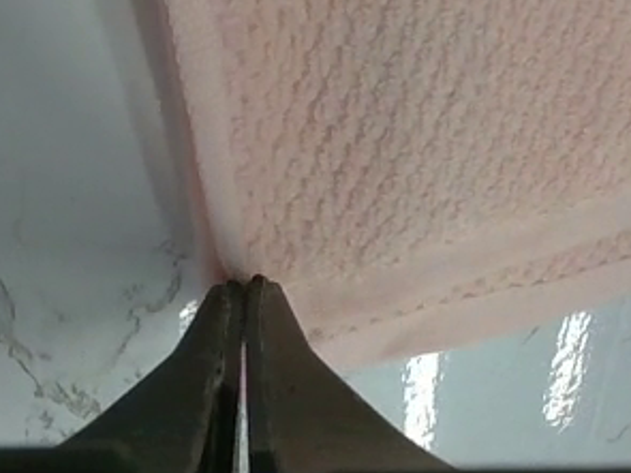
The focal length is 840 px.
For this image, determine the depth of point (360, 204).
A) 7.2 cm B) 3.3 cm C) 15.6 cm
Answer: C)
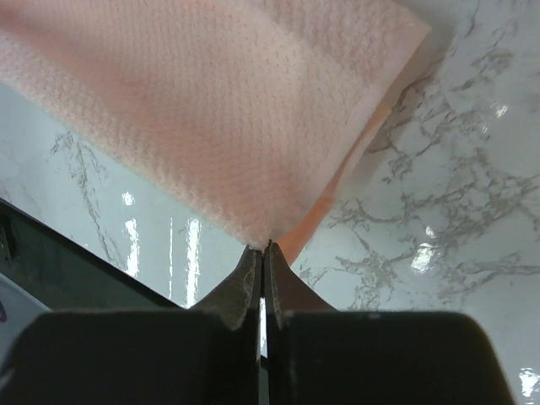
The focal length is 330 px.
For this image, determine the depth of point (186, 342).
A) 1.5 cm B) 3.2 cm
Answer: B)
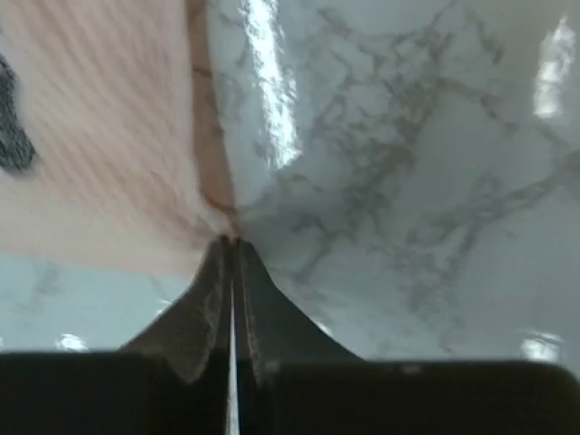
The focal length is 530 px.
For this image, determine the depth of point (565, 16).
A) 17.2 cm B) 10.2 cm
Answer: B)
